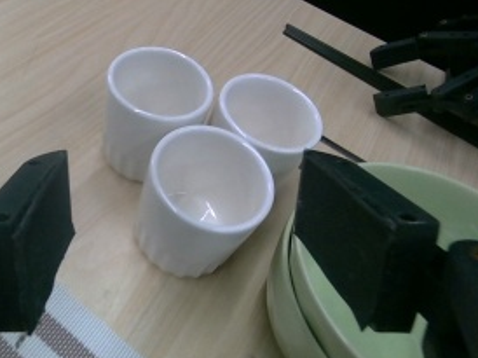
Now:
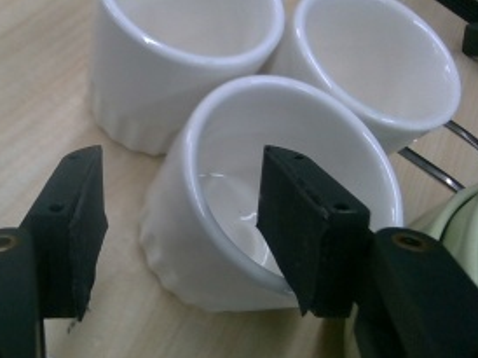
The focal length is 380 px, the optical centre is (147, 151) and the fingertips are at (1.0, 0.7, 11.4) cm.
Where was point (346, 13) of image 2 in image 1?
[256, 89]
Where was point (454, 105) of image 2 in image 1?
[317, 139]
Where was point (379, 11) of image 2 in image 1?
[271, 86]
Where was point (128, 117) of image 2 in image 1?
[126, 157]
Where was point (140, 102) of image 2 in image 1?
[131, 145]
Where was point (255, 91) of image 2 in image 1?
[189, 134]
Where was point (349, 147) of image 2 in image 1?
[247, 167]
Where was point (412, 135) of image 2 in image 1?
[290, 157]
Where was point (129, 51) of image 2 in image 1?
[123, 115]
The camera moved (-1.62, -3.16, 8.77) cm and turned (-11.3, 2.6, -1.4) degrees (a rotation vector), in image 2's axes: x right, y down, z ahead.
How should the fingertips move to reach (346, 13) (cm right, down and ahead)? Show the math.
Match in image 1: (256, 89)
Lens distortion: small
Without the rotation = (256, 89) rotated by (11.3, -2.6, 1.4) degrees = (245, 12)
Parallax in x = 245 - 346 = -101 px
Pixels from centre = 245 - 147 = 98 px
Depth = (focal length * move right - pixels from centre * move ahead) / parallax = (380 * (-1.62) - 98 * 8.77) / (-101) = (-615.6 - 859.46) / (-101) = -1475.06 / (-101) = 14.6 cm
Right of the camera = (x - centre x) * depth / focal length = (346 - 147) * 14.6 / 380 = 7.6 cm
Down from the camera = (y - centre y) * depth / focal length = (13 - 151) * 14.6 / 380 = -5.3 cm
Offset = (right, down, depth) - fingertips = (7.6, -5.3, 14.6) - (1.0, 0.7, 11.4) = (6.6, -6.0, 3.2) cm
Between the fingers? no
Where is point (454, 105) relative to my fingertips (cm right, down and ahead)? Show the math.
Match in image 1: (317, 139)
Lens distortion: small
Without the rotation = (317, 139) rotated by (11.3, -2.6, 1.4) degrees = (302, 68)
Parallax in x = 302 - 454 = -152 px
Pixels from centre = 302 - 147 = 155 px
Depth = (focal length * move right - pixels from centre * move ahead) / parallax = (380 * (-1.62) - 155 * 8.77) / (-152) = (-615.6 - 1359.35) / (-152) = -1974.95 / (-152) = 13.0 cm
Right of the camera: about 10.7 cm
Down from the camera: about -1.6 cm
Offset = (right, down, depth) - fingertips = (10.7, -1.6, 13.0) - (1.0, 0.7, 11.4) = (9.7, -2.3, 1.6) cm
Between the fingers? no
